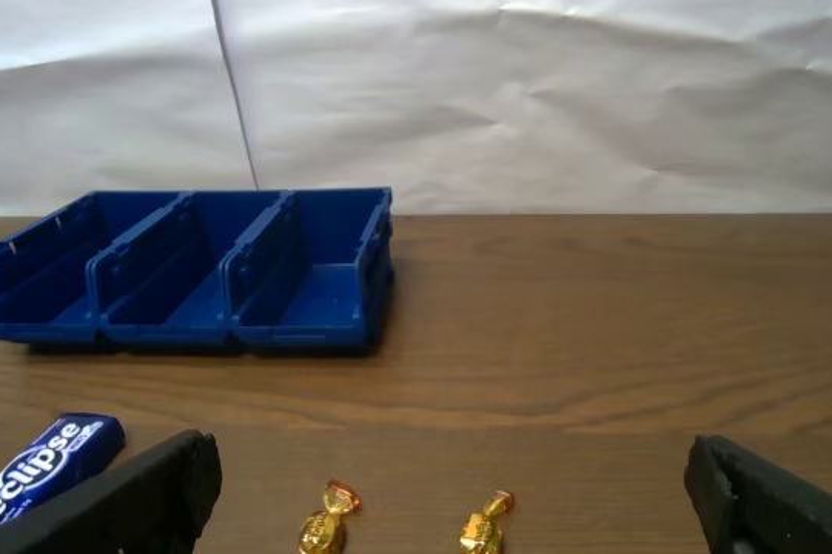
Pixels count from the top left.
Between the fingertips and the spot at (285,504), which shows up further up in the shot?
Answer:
the fingertips
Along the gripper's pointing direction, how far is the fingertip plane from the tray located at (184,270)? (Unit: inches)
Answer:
13.1in
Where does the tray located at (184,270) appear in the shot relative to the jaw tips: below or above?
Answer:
above
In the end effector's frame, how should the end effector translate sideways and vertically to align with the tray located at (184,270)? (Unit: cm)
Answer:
left: 25.8cm, down: 13.6cm
